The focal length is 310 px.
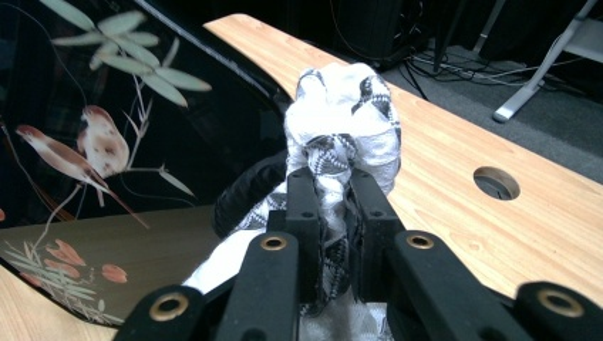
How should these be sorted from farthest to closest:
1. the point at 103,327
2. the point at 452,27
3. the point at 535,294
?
the point at 452,27
the point at 103,327
the point at 535,294

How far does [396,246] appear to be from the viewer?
0.067m

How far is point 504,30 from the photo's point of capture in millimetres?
1684

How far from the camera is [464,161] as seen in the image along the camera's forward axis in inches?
14.40

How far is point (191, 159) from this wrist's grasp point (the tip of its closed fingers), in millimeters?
68

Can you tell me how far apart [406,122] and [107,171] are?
0.355m

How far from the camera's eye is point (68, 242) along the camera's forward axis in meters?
0.174

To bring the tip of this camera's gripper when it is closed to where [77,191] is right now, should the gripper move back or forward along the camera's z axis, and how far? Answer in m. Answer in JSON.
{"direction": "forward", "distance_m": 0.039}

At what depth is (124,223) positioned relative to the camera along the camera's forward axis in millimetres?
165

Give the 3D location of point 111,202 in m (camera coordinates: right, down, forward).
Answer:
(-0.096, 0.016, 0.156)

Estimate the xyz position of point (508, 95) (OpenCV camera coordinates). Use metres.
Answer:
(1.078, -0.388, 1.595)

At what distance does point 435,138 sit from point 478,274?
179 mm

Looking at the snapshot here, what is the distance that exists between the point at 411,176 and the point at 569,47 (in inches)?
64.17

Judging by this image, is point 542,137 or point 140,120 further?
point 542,137

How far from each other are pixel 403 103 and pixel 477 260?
239 millimetres

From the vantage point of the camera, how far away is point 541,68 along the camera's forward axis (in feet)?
4.953

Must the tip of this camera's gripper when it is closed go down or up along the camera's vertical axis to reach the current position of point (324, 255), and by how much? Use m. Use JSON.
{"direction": "down", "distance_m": 0.017}

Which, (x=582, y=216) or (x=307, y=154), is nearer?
(x=307, y=154)

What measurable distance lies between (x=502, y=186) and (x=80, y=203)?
384 mm

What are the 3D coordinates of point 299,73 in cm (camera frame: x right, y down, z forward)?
(-0.2, -15.0, 47.6)

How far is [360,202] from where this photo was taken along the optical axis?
8.1 cm

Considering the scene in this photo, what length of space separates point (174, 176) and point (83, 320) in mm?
173

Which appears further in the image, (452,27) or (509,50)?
(509,50)

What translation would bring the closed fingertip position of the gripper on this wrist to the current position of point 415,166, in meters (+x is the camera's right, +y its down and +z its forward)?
(0.124, -0.010, 0.244)

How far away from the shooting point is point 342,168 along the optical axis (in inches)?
3.67

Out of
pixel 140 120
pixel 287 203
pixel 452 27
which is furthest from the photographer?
pixel 452 27

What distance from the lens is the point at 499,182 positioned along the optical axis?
1.134ft
